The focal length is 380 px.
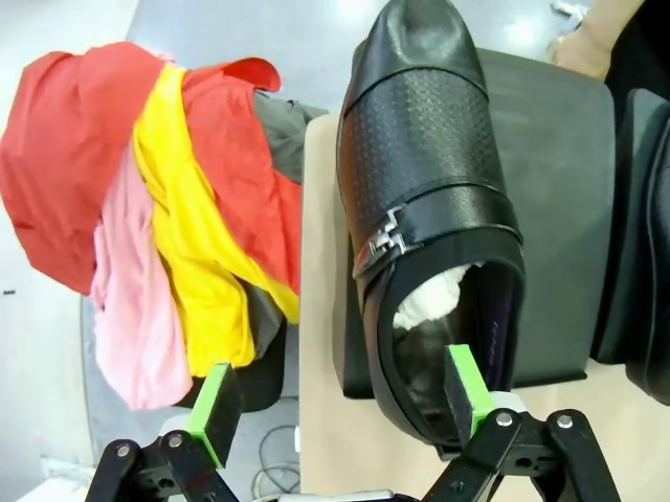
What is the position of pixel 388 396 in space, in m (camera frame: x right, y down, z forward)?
(0.025, 0.070, 0.180)

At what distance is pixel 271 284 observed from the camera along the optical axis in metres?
0.68

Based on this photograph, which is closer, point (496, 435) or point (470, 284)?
point (496, 435)

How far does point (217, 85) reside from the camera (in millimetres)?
464

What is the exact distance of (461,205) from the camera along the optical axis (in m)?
0.16

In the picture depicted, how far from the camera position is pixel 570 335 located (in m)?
0.26

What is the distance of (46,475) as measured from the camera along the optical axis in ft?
3.60

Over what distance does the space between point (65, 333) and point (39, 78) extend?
114.4 centimetres

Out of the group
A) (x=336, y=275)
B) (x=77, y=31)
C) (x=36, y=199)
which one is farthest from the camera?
(x=77, y=31)

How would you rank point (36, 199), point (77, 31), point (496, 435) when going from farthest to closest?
point (77, 31) → point (36, 199) → point (496, 435)

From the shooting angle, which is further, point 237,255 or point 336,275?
point 237,255

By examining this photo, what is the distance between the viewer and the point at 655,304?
23.3 centimetres

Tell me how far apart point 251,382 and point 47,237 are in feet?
1.67

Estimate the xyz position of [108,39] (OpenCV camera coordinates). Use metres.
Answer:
(-1.059, -1.004, 1.313)

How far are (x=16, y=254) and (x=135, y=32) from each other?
1.11 meters

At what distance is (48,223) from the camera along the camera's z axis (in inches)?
19.82

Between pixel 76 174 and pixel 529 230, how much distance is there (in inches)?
22.43

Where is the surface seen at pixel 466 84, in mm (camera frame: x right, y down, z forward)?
(72, -97, 189)

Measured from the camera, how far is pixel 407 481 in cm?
31.8

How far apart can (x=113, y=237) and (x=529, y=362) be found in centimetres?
63.6

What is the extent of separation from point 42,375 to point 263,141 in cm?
146.6

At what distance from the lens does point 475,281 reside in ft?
0.68

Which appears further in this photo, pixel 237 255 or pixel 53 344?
pixel 53 344
